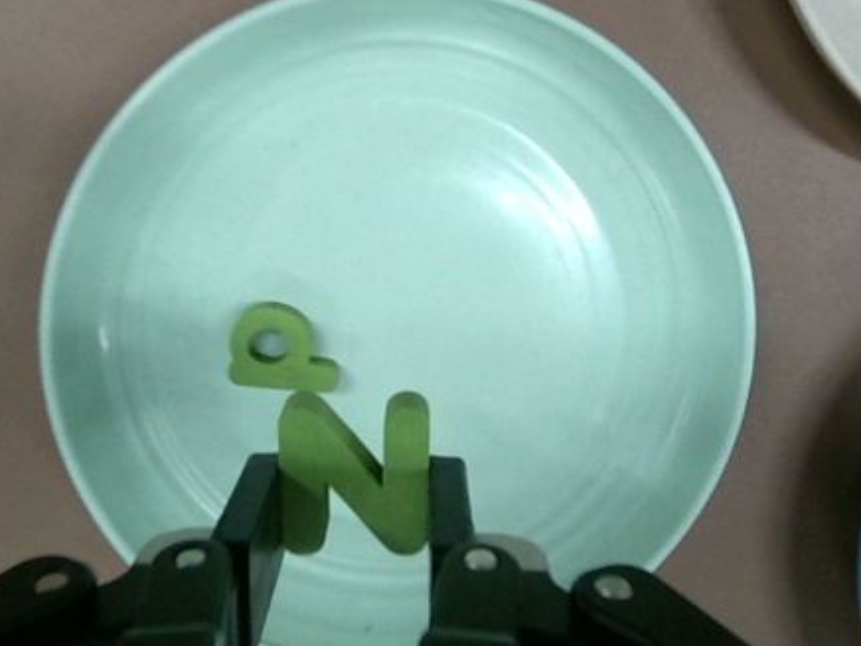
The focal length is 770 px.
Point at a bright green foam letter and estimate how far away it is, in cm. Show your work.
Position in the image: (324, 457)
Opposite edges: (281, 472), (427, 472)
Span in pixels = 427 - 281 = 146 px
Actual span ≈ 2.8 cm
Distance from the camera = focal length · actual span / span in pixels = 770 · 2.8 / 146 = 14.8 cm
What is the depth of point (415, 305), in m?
0.231
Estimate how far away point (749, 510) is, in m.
0.248
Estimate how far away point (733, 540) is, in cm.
24.8
